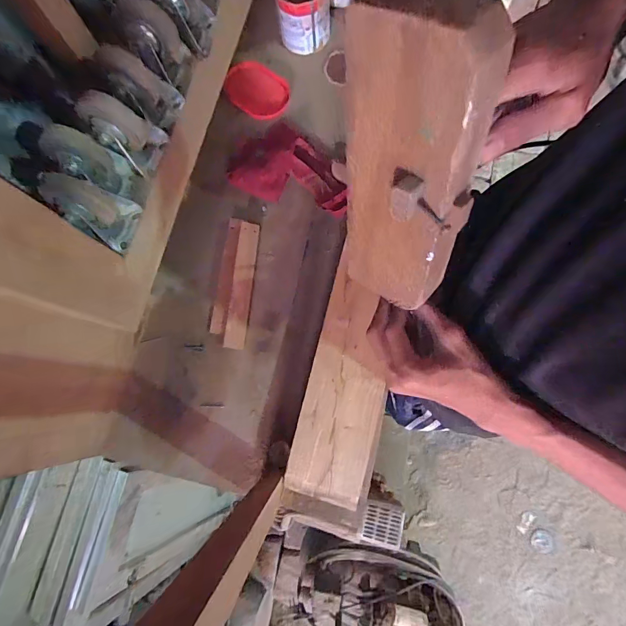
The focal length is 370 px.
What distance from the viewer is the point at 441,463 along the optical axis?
4.541ft

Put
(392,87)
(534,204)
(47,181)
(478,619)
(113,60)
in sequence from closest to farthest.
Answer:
1. (392,87)
2. (534,204)
3. (47,181)
4. (113,60)
5. (478,619)

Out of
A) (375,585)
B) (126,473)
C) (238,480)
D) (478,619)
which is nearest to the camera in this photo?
(238,480)

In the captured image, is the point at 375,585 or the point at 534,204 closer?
the point at 534,204

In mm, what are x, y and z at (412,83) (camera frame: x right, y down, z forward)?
(46, -106, 169)

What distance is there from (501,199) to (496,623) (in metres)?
1.57

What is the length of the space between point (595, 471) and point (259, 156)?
0.70 m

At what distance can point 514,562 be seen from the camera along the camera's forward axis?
4.228 feet

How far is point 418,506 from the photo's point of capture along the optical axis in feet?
4.40

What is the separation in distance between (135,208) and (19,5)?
0.25 m

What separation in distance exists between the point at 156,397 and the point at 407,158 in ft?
1.90

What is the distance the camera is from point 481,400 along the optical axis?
32.6 centimetres

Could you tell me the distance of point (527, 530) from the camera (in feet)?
4.30

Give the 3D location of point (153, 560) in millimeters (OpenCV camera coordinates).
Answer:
(-369, 574, 851)

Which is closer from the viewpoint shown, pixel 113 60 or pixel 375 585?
pixel 113 60

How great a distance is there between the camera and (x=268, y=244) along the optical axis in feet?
2.26

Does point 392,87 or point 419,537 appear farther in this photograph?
point 419,537

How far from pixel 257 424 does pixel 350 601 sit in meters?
0.83

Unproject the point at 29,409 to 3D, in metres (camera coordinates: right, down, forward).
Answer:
(-0.351, 0.120, 0.454)

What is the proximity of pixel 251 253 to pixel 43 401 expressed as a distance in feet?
1.26

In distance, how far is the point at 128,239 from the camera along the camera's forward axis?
1.490ft

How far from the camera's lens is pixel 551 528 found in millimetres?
1312

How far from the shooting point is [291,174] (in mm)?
702
